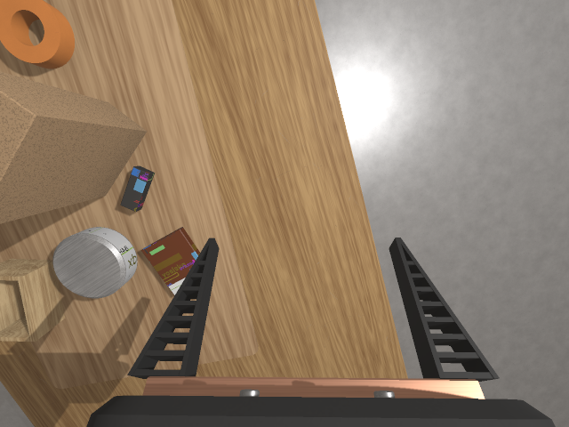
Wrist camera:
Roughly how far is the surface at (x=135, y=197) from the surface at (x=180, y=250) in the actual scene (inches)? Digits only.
3.3
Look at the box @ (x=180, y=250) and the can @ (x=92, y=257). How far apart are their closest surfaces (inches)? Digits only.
0.5
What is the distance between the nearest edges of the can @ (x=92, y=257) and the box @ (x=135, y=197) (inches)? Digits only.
1.5
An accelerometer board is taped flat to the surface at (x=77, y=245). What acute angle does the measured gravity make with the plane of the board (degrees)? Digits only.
90
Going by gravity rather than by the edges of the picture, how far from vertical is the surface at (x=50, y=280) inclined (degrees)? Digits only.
0
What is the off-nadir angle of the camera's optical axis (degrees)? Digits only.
14
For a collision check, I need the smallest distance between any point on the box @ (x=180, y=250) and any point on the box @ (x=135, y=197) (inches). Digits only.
1.7
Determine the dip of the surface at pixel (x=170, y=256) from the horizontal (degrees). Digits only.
0
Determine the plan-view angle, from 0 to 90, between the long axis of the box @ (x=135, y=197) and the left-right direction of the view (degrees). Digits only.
64
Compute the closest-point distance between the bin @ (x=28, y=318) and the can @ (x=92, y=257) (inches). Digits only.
1.0
